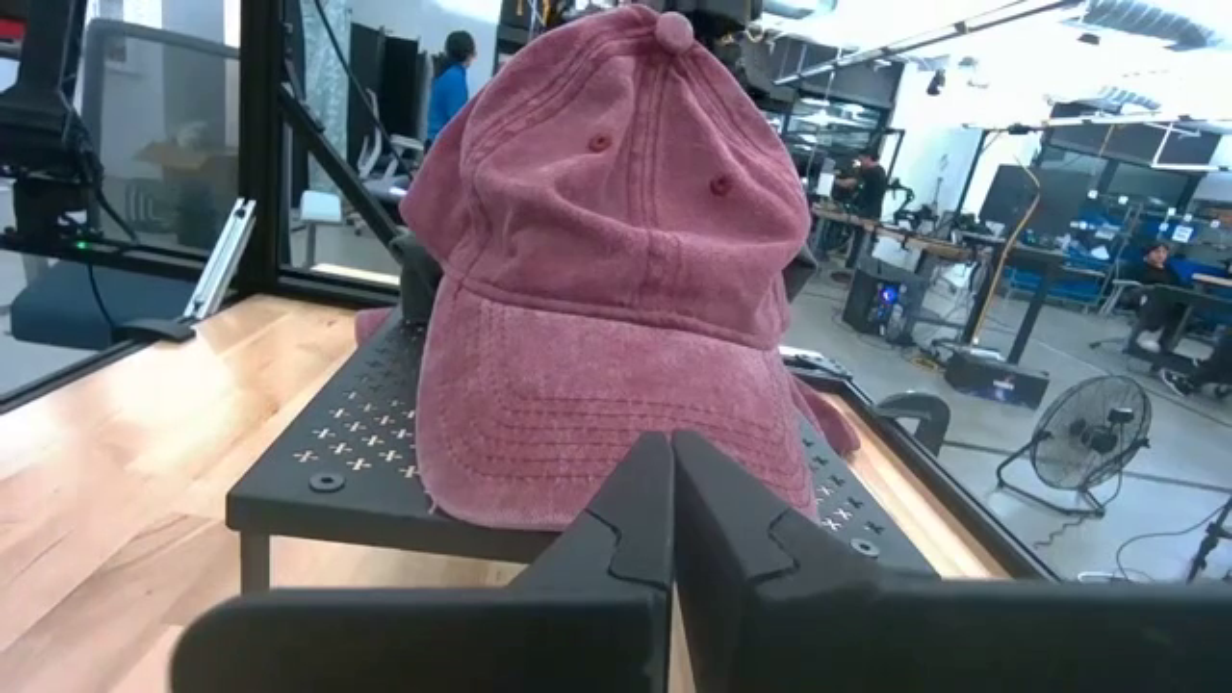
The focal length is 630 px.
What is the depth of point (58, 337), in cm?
127.3
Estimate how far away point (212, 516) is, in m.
0.356
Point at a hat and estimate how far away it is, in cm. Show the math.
Location: (605, 210)
Opposite edges: (444, 274), (790, 258)
Apparent size = √((790 - 444)² + (274 - 258)²) = 346 px
Physical size ≈ 13.2 cm
Distance = focal length · physical size / apparent size = 630 · 13.2 / 346 = 24.0 cm
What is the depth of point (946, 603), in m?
0.035
